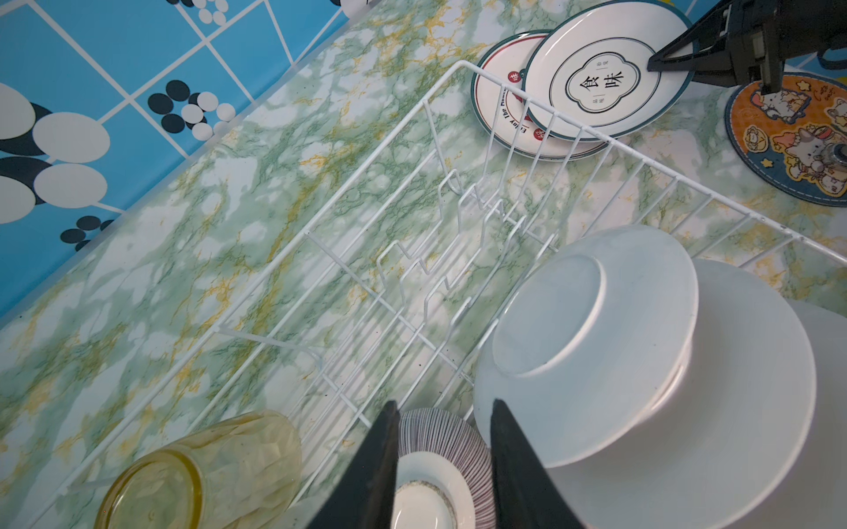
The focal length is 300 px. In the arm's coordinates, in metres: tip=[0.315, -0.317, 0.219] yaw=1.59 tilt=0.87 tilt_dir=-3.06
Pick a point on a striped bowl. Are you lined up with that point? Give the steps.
Striped bowl: at (440, 440)
Where the gripper would land, going straight down: (454, 393)
Gap right in the image: about -0.010 m
Gap up in the image: about -0.027 m
Image right, in the arm's axes = (cos(yaw), sin(yaw)) = (cos(1.59), sin(1.59)) = (-0.019, 1.000)
Image up, in the arm's axes = (-sin(yaw), cos(yaw)) = (-1.000, -0.019)
Move = gap right * image right + gap up * image up = -0.010 * (-0.019, 1.000) + (-0.027) * (-1.000, -0.019) = (0.027, -0.009) m
New position = tip + move = (0.315, -0.317) + (0.027, -0.009) = (0.342, -0.326) m
Length of the move = sqrt(0.027^2 + (-0.009)^2) = 0.028 m
Lined up (within 0.02 m)? 0.028 >= 0.02, so no
